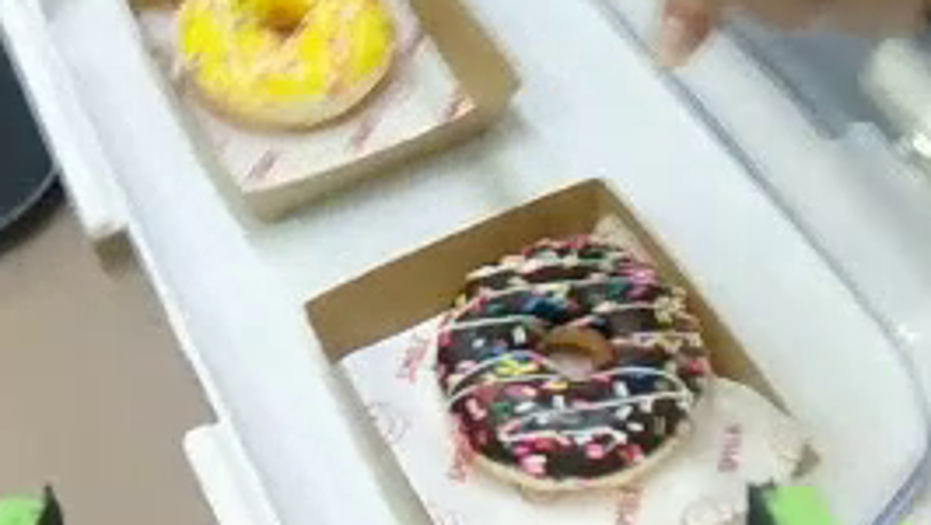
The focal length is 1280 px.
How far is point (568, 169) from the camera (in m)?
0.490
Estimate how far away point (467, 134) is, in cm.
49.4
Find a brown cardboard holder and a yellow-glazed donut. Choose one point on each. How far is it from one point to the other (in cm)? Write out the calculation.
Brown cardboard holder: at (474, 57), depth ≈ 50.4 cm
Yellow-glazed donut: at (288, 26), depth ≈ 53.5 cm
Offset in the image plane ≈ 7.6 cm
Depth offset = 53.5 - 50.4 = 3.1 cm
Total distance = √(offset in the image plane² + depth offset²) = √(7.6² + 3.1²) = 8.2 cm
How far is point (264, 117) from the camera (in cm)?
50.2
